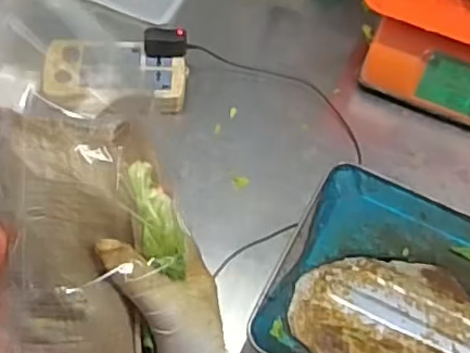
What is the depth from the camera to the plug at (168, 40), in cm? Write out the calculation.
Opposite edges: (143, 43), (188, 43)
Real size across the view ≈ 5.9 cm
Size in the image = 188 − 143 = 45 px
Focal length ≈ 640 px
Depth = focal length × real size / size in the image = 640 × 5.9 / 45 = 83.9 cm
